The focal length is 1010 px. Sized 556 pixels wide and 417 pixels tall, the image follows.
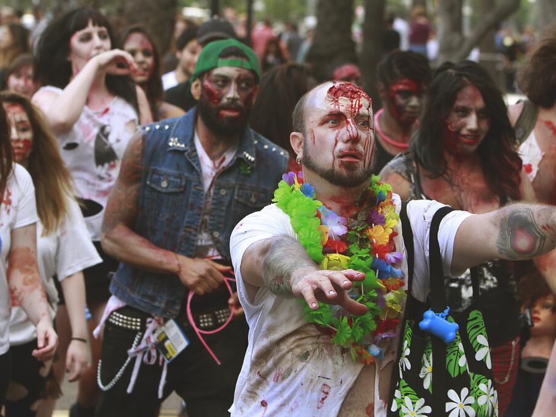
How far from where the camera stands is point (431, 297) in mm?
3220

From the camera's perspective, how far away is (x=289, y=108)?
6044mm

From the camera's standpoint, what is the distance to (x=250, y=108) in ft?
16.3

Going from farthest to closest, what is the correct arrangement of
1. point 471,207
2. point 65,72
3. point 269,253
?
point 65,72
point 471,207
point 269,253

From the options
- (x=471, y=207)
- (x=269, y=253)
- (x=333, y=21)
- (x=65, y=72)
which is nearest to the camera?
(x=269, y=253)

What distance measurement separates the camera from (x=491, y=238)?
3.11 m

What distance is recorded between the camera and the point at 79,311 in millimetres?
5024

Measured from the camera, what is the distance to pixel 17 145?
5.34 meters

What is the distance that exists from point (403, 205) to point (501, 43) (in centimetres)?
2702

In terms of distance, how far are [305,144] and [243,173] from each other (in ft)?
4.52

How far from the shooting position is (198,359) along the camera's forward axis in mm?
4767

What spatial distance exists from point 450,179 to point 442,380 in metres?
1.69

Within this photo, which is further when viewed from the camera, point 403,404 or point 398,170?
point 398,170

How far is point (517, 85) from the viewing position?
19.6ft

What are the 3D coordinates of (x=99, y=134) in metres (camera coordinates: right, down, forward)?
(-1.05, -0.44, 5.95)

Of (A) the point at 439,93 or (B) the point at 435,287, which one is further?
(A) the point at 439,93

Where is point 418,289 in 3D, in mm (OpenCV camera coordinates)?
(462, 268, 3347)

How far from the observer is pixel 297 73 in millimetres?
6286

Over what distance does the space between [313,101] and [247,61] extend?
1.53 metres

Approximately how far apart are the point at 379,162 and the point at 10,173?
2281 mm

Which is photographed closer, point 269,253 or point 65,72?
point 269,253

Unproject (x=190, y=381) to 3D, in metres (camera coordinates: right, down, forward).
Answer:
(-0.41, 0.82, 4.80)

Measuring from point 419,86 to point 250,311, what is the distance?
139 inches
